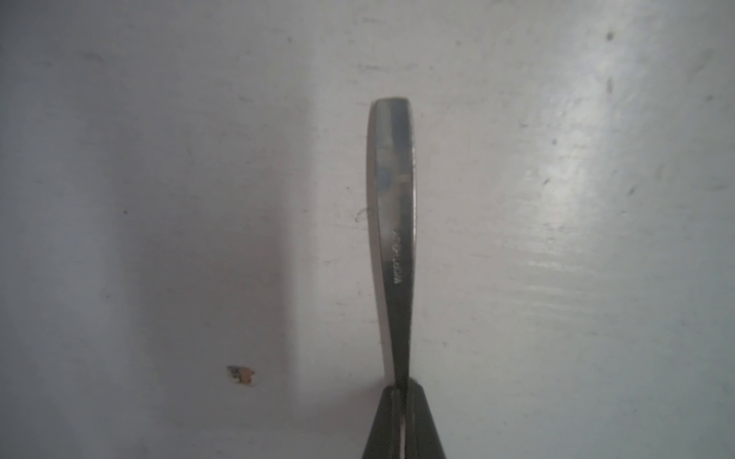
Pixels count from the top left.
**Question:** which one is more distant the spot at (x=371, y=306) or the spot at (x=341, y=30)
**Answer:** spot at (x=371, y=306)

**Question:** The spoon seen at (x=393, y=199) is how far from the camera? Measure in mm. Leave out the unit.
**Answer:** 72

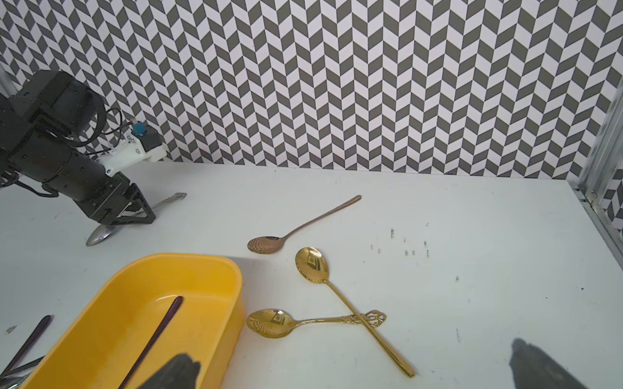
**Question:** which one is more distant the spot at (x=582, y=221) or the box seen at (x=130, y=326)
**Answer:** spot at (x=582, y=221)

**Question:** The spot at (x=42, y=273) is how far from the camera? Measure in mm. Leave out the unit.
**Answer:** 491

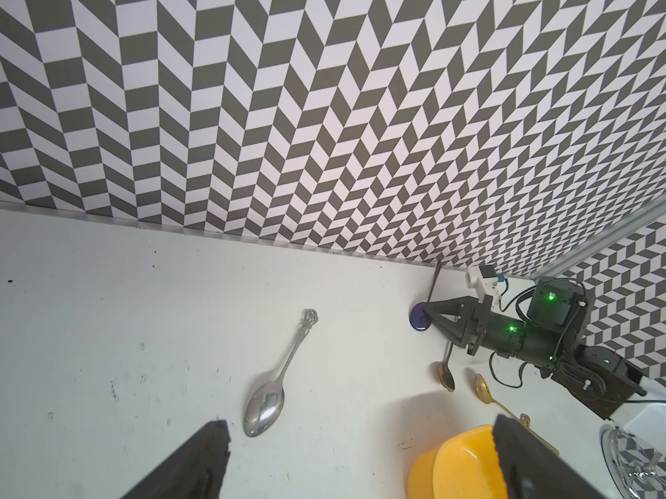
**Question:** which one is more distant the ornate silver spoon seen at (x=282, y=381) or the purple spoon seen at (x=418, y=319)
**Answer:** purple spoon

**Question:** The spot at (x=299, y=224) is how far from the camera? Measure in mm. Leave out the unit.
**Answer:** 444

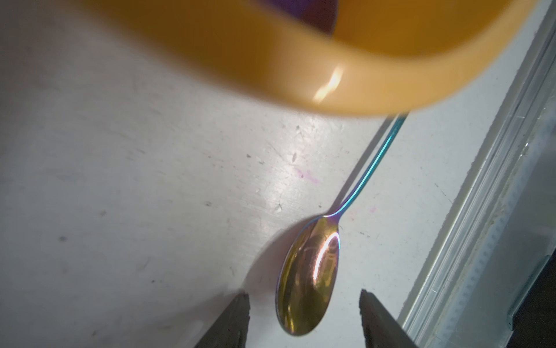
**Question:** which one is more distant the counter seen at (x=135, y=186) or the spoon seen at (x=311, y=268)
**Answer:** spoon

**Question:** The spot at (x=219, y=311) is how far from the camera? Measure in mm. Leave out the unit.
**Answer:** 93

